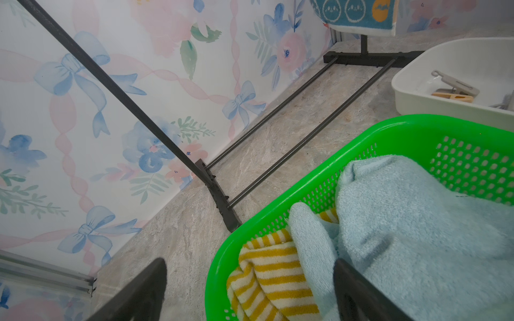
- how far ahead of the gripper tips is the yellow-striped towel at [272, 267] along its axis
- The yellow-striped towel at [272, 267] is 88 mm ahead.
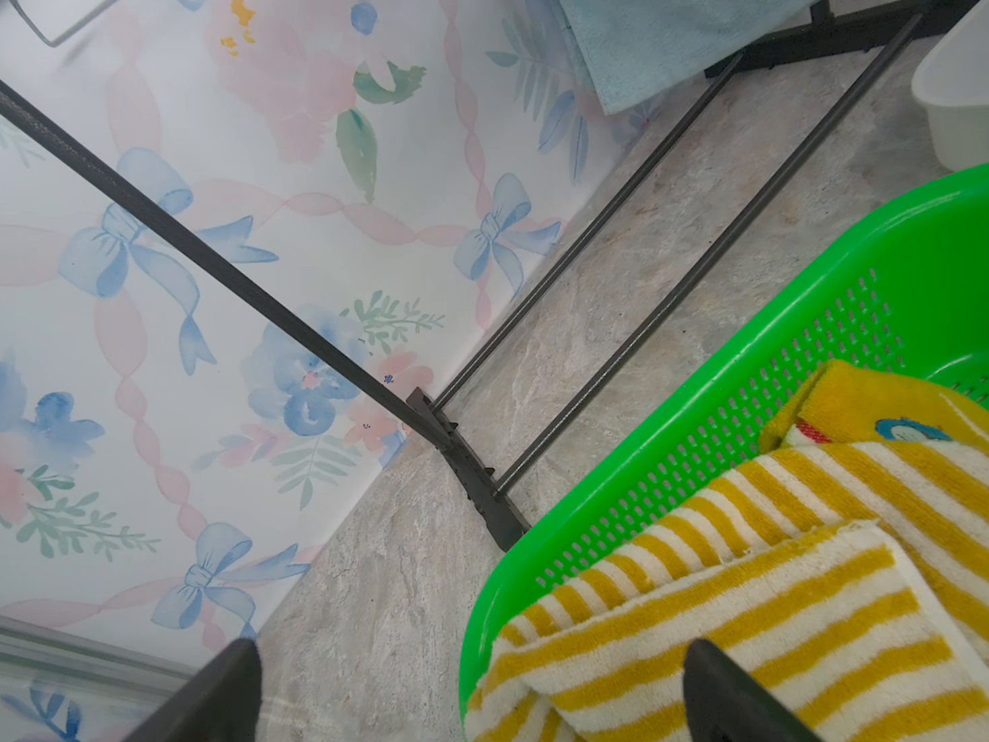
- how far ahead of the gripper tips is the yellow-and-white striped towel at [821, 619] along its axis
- The yellow-and-white striped towel at [821, 619] is 50 mm ahead.
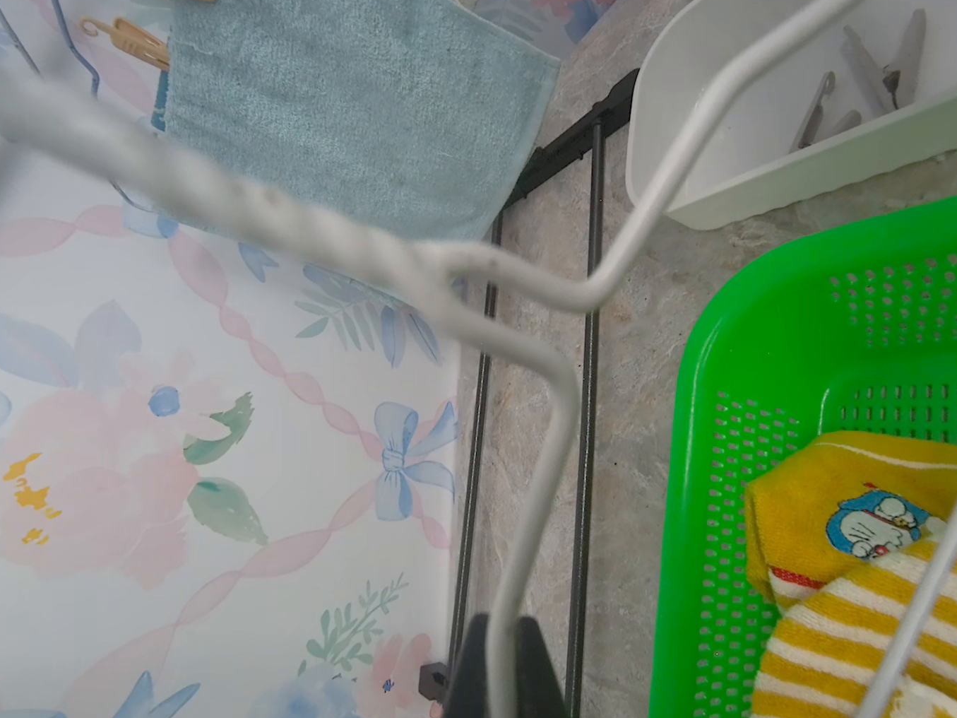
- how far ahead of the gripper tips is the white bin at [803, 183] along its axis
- The white bin at [803, 183] is 255 mm ahead.
